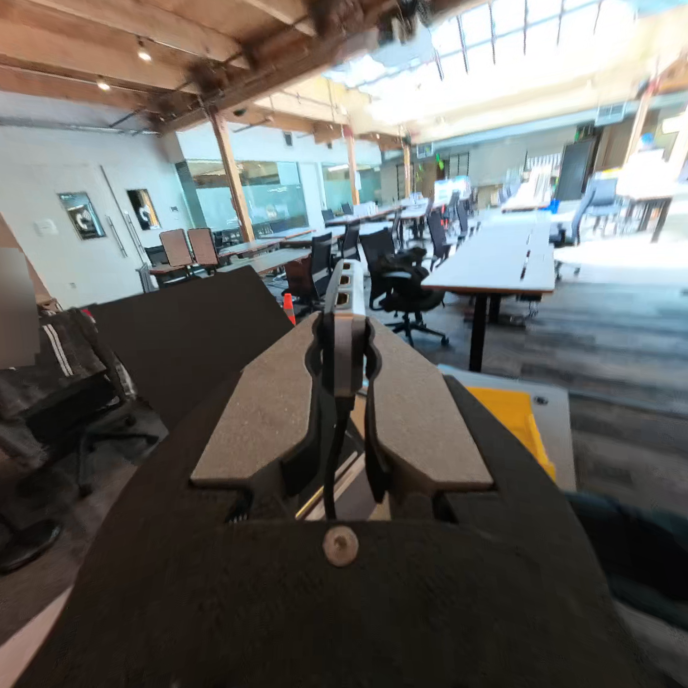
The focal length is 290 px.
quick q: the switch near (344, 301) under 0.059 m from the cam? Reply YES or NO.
NO
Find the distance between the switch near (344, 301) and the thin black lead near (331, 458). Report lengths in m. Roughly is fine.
0.1 m
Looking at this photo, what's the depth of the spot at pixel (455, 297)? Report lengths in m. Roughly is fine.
3.7 m
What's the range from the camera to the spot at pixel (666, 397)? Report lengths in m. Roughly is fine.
1.8 m
